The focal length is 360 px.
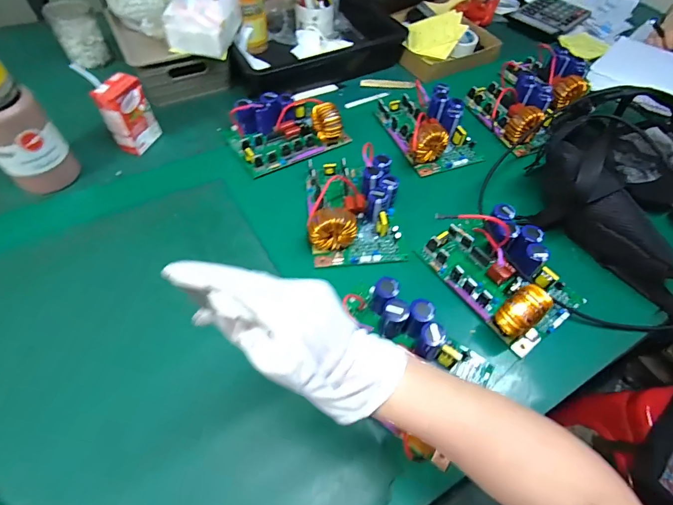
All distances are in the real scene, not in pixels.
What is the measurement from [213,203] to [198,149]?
0.136 m

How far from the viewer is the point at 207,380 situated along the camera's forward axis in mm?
439

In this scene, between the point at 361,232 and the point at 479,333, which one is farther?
the point at 361,232

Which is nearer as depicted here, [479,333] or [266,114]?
[479,333]

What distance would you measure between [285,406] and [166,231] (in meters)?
0.297

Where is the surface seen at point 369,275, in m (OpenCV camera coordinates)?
(0.046, 0.031, 0.500)

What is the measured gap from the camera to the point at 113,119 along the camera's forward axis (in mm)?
563

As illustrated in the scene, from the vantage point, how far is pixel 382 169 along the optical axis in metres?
0.548

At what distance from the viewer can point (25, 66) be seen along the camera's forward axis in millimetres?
679

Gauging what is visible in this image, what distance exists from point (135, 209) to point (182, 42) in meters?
0.311

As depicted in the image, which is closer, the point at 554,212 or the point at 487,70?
the point at 554,212

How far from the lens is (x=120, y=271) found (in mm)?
498

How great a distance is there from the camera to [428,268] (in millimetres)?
512

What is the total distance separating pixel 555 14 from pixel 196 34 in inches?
34.99

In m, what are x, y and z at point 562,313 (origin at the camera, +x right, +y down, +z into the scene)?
(0.291, 0.078, 0.468)

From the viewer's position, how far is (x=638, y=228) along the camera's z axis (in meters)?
0.491

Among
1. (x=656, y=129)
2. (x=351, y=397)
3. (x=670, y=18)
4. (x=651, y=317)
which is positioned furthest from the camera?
(x=670, y=18)

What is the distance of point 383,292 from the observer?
1.427ft

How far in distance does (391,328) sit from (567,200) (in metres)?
0.321

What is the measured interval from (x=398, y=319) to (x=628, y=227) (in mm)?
357

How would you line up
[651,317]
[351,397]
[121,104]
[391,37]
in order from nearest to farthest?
1. [351,397]
2. [651,317]
3. [121,104]
4. [391,37]

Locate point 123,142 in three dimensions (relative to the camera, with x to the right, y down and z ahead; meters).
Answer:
(-0.350, -0.181, 0.598)

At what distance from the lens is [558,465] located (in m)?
0.251
